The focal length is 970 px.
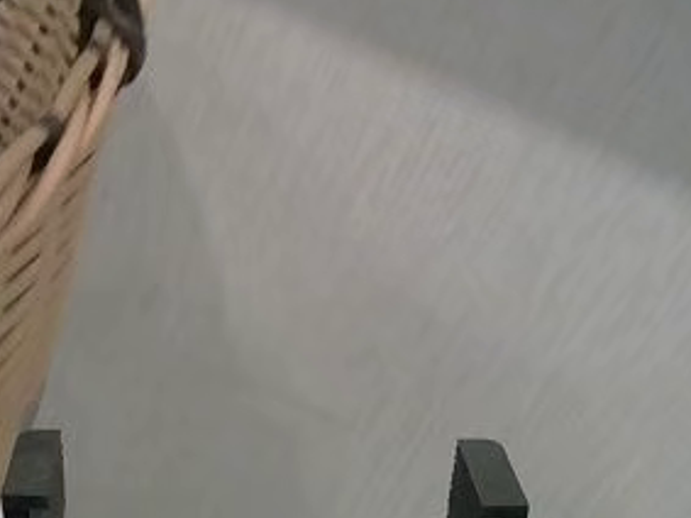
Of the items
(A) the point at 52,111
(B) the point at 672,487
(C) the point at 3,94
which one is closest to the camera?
(A) the point at 52,111

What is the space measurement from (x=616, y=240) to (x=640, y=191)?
31 millimetres

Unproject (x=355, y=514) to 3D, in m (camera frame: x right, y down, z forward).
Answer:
(0.005, 0.173, 0.671)

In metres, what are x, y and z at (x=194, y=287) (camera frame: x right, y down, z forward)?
(-0.096, 0.018, 0.609)

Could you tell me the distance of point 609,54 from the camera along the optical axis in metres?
0.517

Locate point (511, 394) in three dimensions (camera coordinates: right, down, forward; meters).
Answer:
(0.099, 0.082, 0.612)

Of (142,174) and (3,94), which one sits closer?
(3,94)

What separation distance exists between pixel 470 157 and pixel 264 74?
123 millimetres

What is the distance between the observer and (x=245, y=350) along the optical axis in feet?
2.050

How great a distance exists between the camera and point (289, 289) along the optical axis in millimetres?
600

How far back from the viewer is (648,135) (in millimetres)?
533

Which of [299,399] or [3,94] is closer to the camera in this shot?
[3,94]

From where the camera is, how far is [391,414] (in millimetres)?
631

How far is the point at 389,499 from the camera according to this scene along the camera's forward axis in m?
0.661

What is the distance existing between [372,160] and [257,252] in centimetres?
9.3

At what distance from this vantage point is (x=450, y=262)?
0.579 metres

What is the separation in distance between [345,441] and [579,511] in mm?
152

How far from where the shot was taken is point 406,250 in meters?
0.579

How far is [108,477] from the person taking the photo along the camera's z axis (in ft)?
2.263

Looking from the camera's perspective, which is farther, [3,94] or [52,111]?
[3,94]

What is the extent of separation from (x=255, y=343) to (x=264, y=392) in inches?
1.47

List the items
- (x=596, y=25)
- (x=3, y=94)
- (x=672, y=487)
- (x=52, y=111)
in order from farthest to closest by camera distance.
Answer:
(x=672, y=487) → (x=596, y=25) → (x=3, y=94) → (x=52, y=111)

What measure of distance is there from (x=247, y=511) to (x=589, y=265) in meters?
0.293
